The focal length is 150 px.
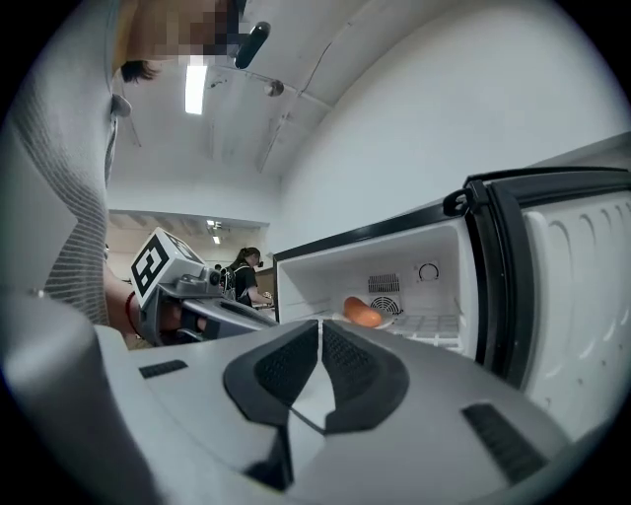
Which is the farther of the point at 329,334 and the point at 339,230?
the point at 339,230

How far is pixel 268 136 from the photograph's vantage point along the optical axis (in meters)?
2.06

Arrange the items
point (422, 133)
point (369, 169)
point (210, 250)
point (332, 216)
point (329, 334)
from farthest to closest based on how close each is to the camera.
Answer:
point (210, 250) > point (332, 216) > point (369, 169) > point (422, 133) > point (329, 334)

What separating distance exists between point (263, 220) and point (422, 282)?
8.659 ft

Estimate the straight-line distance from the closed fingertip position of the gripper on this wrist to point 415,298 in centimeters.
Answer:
33.5

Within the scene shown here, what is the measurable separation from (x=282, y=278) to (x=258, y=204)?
254.8cm

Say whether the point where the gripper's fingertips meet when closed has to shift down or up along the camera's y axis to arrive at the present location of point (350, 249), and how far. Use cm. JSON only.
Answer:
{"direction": "up", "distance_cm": 5.0}

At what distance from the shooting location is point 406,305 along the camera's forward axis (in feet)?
1.09

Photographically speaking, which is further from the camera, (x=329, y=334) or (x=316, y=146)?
(x=316, y=146)

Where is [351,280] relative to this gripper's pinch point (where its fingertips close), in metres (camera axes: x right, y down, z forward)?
(0.110, 0.053, 0.350)

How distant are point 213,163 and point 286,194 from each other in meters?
1.50

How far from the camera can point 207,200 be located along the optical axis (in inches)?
80.51

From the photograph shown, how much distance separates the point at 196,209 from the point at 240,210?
715mm

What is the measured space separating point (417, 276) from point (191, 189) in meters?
2.98

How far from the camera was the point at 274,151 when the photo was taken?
222.8 centimetres

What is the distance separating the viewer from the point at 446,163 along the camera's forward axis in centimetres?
60.4

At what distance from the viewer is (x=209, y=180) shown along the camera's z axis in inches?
82.22

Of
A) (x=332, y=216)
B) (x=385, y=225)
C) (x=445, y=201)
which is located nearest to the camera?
(x=445, y=201)

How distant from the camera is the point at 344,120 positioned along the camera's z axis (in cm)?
133.1

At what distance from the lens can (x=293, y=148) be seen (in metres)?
2.22

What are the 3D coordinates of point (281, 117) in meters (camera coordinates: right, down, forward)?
(-0.516, -1.787, 1.641)

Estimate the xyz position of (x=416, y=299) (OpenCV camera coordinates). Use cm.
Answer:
(24.1, 12.9, 31.8)

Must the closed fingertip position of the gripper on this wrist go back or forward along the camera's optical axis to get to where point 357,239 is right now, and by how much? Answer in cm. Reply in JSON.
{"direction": "forward", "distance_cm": 12.7}

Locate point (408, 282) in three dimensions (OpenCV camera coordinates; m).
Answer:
(0.228, 0.090, 0.339)

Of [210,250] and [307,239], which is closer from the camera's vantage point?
[307,239]

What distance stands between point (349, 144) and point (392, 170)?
63.0 cm

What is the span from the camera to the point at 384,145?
0.96 metres
